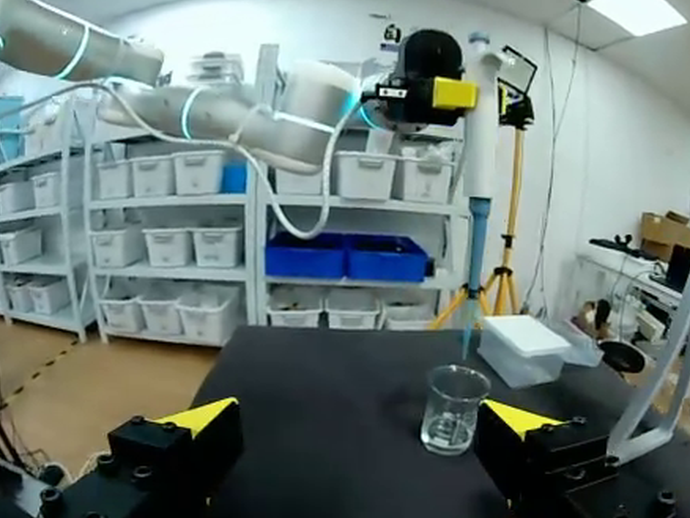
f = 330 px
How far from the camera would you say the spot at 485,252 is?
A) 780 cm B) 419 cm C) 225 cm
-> C
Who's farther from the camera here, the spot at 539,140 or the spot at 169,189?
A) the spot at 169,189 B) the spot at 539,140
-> B
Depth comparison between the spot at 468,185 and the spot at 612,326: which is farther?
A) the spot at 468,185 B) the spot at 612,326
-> B
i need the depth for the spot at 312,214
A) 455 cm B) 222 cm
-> B
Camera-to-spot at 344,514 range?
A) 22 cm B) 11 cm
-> A
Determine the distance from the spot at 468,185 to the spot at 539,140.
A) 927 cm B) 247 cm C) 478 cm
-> B
